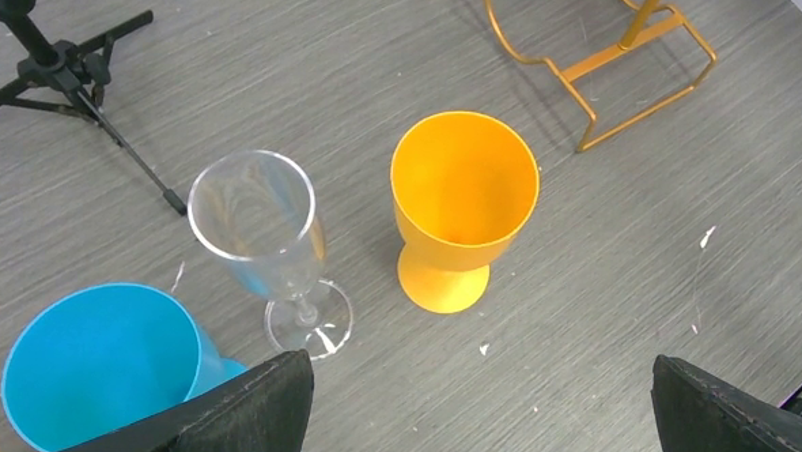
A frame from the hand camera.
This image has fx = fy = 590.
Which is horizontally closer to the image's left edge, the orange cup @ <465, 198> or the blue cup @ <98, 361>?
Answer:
the blue cup
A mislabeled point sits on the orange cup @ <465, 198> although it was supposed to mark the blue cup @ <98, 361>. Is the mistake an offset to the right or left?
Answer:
right
